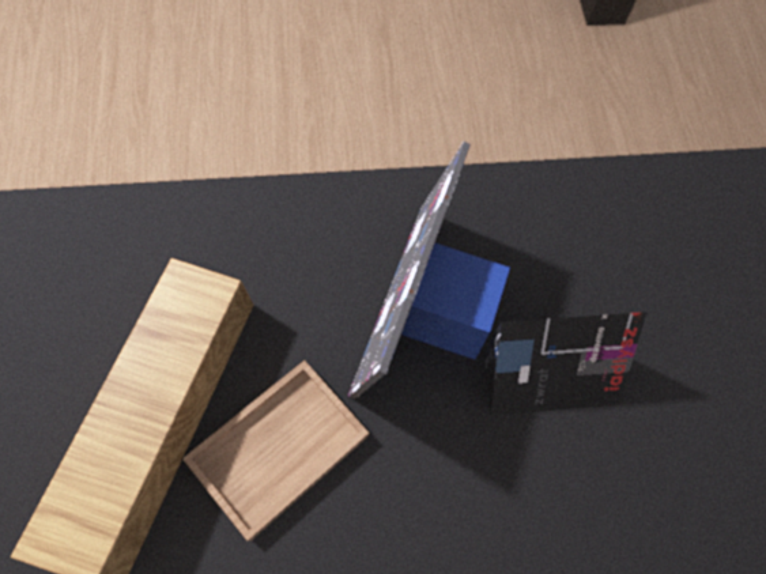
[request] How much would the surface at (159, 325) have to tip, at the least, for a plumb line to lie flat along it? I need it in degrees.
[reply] 90°
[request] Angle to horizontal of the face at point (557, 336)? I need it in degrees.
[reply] 58°
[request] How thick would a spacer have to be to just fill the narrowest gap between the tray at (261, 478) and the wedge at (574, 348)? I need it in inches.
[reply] 4 inches
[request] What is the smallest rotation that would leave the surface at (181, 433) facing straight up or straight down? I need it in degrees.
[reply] 90°
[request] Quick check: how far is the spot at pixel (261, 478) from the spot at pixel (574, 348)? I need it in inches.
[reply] 9 inches
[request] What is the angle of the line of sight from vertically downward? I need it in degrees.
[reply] 24°
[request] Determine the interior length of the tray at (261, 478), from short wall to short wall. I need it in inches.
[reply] 4 inches
